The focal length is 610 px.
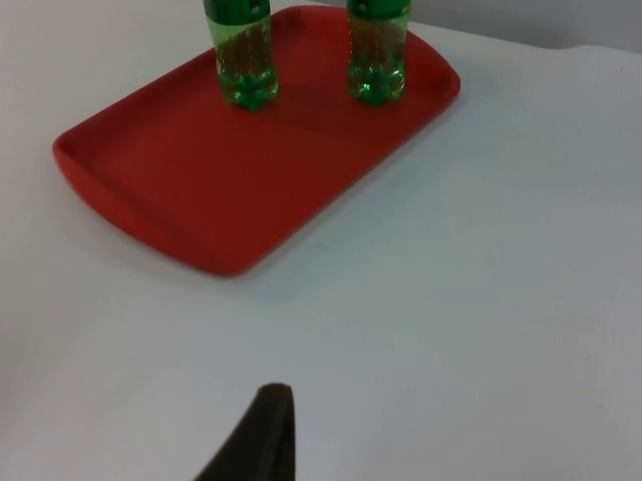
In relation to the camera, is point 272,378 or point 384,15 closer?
point 272,378

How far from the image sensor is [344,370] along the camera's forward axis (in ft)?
1.44

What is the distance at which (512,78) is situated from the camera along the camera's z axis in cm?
66.2

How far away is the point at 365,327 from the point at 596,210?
9.27 inches

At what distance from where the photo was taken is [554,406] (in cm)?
41.7

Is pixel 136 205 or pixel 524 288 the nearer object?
pixel 524 288

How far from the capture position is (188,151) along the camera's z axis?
59.9 cm

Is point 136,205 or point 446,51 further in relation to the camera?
point 446,51

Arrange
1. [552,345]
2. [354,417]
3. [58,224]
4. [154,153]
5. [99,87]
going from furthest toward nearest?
[99,87], [154,153], [58,224], [552,345], [354,417]

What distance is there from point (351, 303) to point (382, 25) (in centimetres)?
27.4

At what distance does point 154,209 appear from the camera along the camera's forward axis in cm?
54.8

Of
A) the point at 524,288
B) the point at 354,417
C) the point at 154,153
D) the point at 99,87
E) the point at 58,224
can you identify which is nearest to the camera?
the point at 354,417

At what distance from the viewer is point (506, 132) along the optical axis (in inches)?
23.81

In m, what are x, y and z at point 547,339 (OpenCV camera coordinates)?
(0.167, 0.060, 0.451)

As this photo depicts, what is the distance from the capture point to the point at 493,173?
1.862ft

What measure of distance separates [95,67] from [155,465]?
0.49m

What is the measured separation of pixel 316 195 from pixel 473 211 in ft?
0.46

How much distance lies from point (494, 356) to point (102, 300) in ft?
1.00

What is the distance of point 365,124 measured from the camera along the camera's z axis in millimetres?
618

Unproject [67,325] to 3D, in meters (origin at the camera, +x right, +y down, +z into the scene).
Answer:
(-0.193, 0.052, 0.473)

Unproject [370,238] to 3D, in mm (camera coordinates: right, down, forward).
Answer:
(43, -16, 521)

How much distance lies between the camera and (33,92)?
2.209ft

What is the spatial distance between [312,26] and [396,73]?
0.16 m
